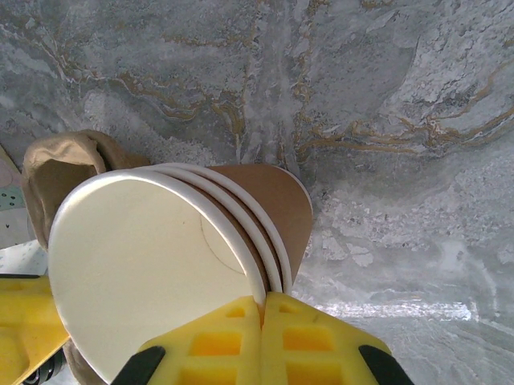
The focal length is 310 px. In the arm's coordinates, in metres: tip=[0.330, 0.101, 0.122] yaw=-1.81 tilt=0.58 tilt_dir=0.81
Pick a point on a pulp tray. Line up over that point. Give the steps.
Pulp tray: pixel (55, 165)
Where the gripper would land: (349, 225)
Offset right in the picture: about -0.219 m
Offset up in the picture: about 0.035 m
Picture right, in the arm's axes = (cos(yaw), sin(yaw)) = (cos(-1.81), sin(-1.81)) = (-0.237, -0.972)
Picture up, in the arm's axes = (-sin(yaw), cos(yaw)) = (0.972, -0.237)
Move = offset right * picture right + offset up * picture up = -0.219 * (-0.237, -0.972) + 0.035 * (0.972, -0.237) = (0.086, 0.205) m
Target = tip + move = (0.330, 0.101) + (0.086, 0.205) = (0.416, 0.306) m
Length of the move = sqrt(0.086^2 + 0.205^2) = 0.222 m
Already lined up (within 0.02 m)? 0.222 >= 0.02, so no
